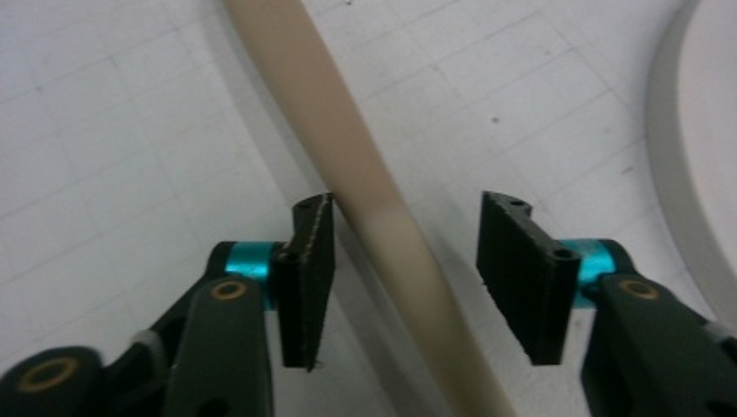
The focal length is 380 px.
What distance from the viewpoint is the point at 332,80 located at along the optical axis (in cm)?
11.6

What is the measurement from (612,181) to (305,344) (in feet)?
0.355

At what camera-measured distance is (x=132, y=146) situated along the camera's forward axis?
119 millimetres

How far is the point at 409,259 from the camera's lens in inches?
3.93

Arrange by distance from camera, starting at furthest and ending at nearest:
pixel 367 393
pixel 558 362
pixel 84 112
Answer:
pixel 84 112, pixel 367 393, pixel 558 362

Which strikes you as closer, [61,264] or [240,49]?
[61,264]

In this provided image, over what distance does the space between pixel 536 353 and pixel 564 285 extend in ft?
0.050

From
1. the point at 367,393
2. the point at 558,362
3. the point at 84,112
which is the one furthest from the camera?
the point at 84,112

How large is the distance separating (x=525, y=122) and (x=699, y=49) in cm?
5.9

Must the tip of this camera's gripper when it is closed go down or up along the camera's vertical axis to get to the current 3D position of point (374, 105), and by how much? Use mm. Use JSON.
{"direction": "up", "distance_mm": 41}

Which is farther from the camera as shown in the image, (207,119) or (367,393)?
(207,119)

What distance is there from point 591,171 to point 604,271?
0.197ft

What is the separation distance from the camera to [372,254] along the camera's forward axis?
10.3 cm

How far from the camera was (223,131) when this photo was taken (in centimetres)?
12.1

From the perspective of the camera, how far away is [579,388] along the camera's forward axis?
0.101 m

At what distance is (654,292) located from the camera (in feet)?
0.211

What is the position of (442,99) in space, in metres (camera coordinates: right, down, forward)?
(0.025, -0.036, 0.127)

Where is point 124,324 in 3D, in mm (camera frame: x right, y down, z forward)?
(-67, 32, 103)

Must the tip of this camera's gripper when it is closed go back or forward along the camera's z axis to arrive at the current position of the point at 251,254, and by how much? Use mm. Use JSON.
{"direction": "back", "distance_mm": 38}

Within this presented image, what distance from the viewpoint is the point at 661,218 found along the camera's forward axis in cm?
11.6

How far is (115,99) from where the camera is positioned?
4.88 inches

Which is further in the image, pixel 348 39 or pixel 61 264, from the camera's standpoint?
pixel 348 39

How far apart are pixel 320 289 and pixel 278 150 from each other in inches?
2.25

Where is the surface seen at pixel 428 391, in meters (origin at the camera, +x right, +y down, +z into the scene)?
(0.016, 0.049, 0.100)

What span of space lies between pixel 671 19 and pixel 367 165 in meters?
0.132

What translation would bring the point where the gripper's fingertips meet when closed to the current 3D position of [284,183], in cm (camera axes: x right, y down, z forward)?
(-3.5, -1.4, 0.4)

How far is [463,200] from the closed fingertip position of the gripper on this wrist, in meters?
0.023
